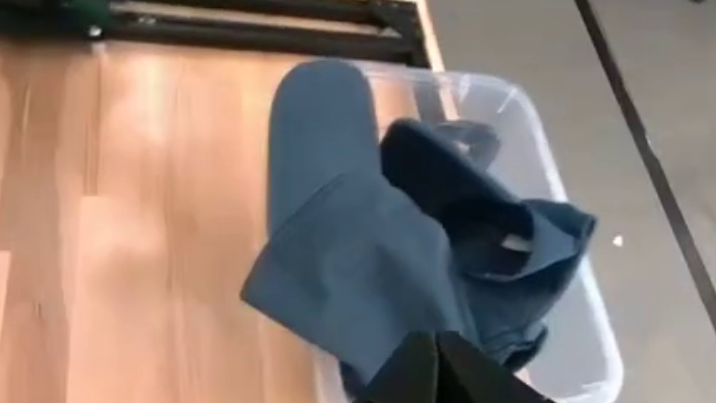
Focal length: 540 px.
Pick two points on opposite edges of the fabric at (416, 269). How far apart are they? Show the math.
Real span ≈ 19.9 cm
Endpoints: (268, 176), (539, 347)
Apparent span = sqrt((539 - 268)^2 + (347 - 176)^2) = 320 px
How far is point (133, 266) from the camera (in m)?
0.426
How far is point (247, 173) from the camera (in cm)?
49.2
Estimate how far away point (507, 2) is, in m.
2.162
